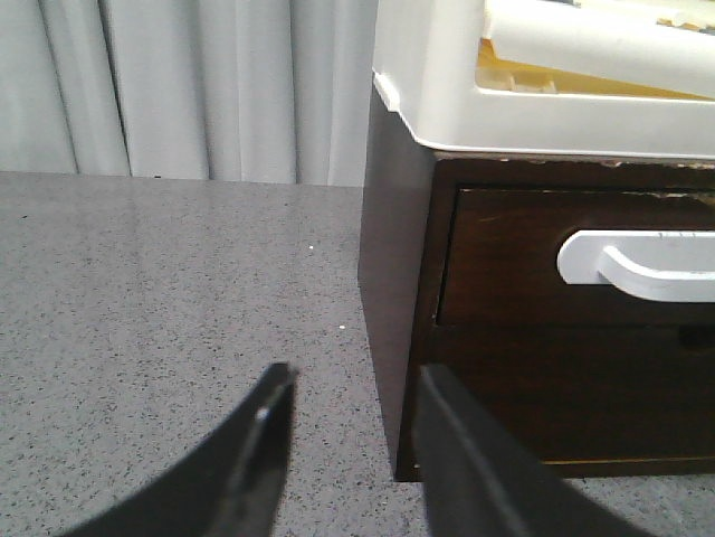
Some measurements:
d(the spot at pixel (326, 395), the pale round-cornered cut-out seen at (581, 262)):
0.214 meters.
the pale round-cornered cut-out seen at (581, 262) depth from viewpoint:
0.278 meters.
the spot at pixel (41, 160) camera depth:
0.749 meters.
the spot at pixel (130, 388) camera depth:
0.403 meters.
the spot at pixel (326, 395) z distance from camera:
0.409 meters.
